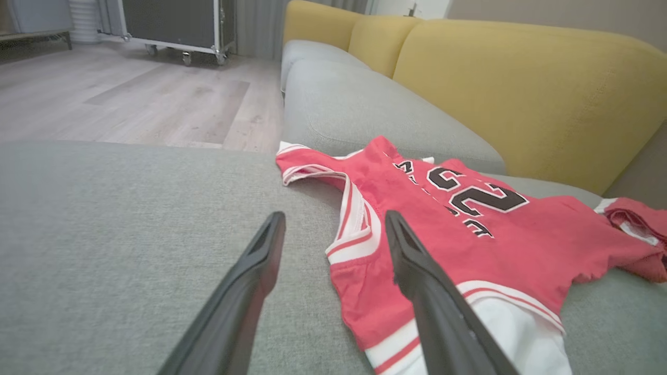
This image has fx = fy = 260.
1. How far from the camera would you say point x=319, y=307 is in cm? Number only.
16.5
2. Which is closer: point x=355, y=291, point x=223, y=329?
point x=223, y=329
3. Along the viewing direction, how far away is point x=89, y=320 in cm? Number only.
13.4
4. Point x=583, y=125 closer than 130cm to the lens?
Yes.
